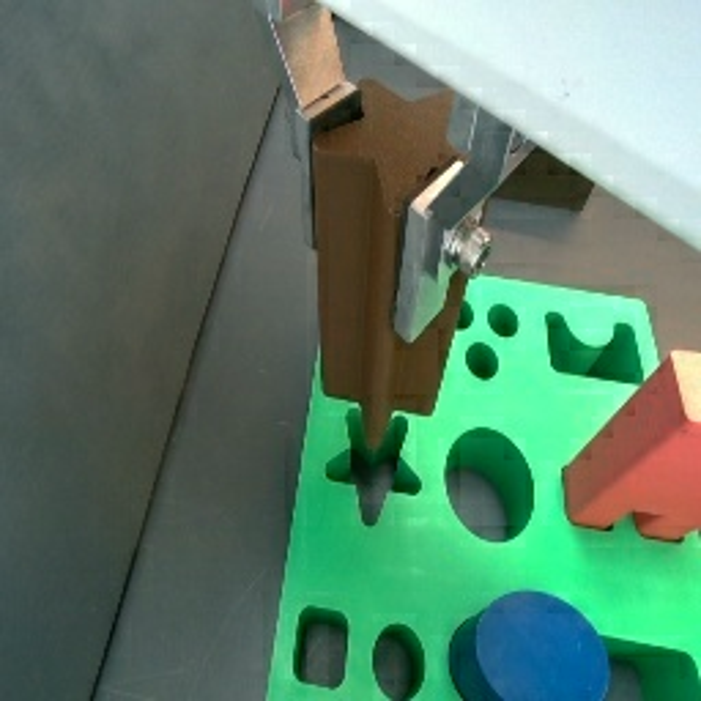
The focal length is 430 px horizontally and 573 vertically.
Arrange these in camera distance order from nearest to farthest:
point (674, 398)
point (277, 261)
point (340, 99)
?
point (340, 99) < point (674, 398) < point (277, 261)

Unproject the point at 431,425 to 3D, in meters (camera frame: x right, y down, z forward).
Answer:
(0.055, 0.034, 0.267)

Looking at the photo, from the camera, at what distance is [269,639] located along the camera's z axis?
0.863ft

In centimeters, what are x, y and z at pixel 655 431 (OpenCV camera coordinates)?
(13.0, 2.4, 17.6)

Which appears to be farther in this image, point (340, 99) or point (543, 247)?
point (543, 247)

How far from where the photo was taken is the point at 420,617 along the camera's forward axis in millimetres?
223

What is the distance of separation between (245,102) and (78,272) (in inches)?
8.97

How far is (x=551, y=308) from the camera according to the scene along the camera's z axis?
12.00 inches

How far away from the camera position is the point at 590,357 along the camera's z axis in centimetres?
29.9

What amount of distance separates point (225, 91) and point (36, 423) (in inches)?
11.26

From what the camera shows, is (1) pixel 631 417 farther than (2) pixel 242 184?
No

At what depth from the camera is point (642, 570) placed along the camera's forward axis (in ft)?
0.76

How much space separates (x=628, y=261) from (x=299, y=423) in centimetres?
31.9

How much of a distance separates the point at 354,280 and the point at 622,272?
338 millimetres

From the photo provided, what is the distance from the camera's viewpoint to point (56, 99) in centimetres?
29.2

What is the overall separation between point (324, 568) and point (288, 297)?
0.617ft

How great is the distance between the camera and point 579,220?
411mm

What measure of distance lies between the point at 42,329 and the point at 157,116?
0.547 feet

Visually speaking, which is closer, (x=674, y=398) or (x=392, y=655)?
(x=674, y=398)

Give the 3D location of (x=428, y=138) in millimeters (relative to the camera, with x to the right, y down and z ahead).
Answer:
(28, -53, 140)

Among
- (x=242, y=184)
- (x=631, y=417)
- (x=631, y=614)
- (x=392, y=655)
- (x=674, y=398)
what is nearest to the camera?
(x=674, y=398)

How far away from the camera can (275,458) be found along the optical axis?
1.020 ft

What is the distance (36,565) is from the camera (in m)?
0.24
